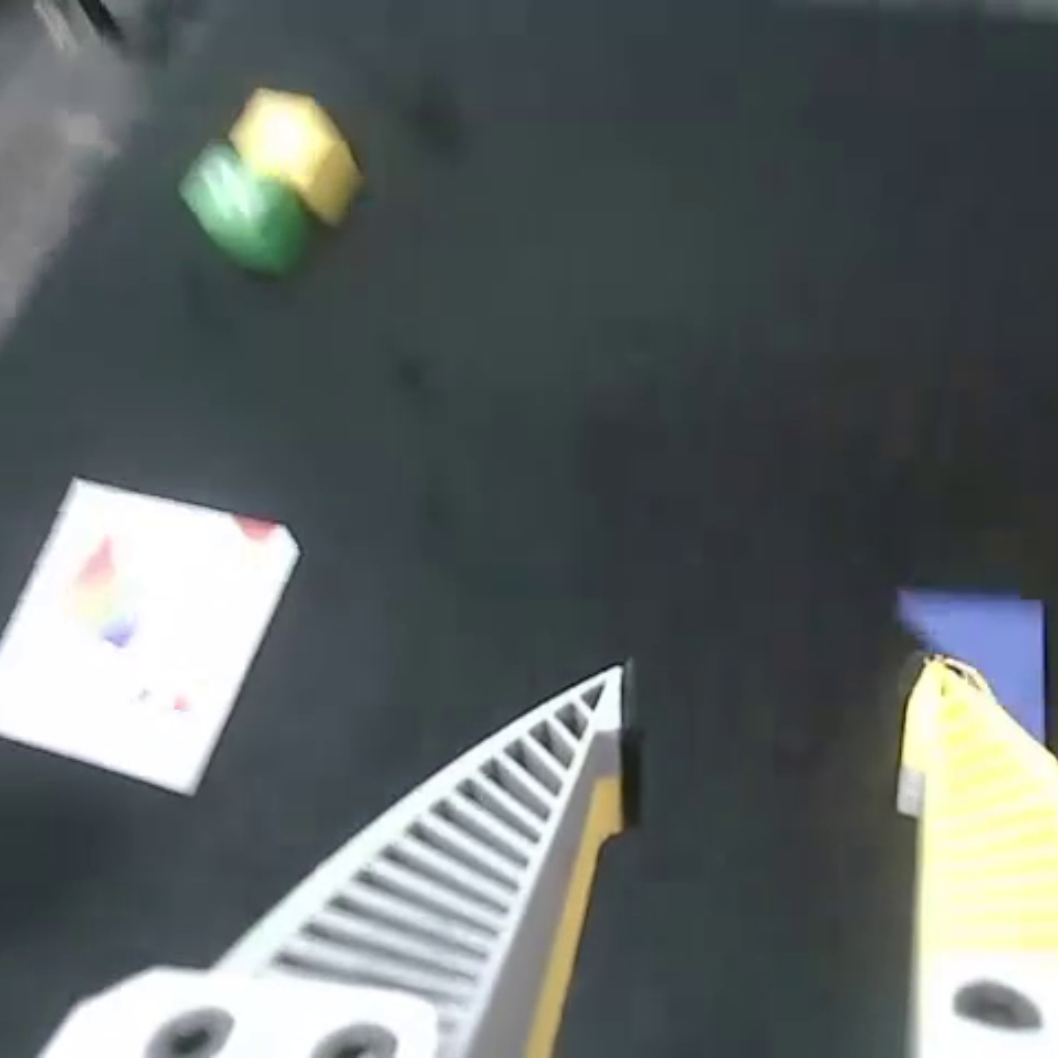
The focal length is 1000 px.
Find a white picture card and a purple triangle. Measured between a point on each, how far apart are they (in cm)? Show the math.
White picture card: at (142, 629), depth: about 38.5 cm
Purple triangle: at (984, 640), depth: about 32.5 cm
Gap across the image: about 30.4 cm
Depth gap = 38.5 - 32.5 = 6.0 cm
Distance = sqrt(gap across the image^2 + depth gap^2) = sqrt(30.4^2 + 6.0^2) = 31.0 cm
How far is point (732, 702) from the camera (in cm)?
34.0
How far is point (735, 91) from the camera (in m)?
0.42
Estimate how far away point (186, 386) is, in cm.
41.7
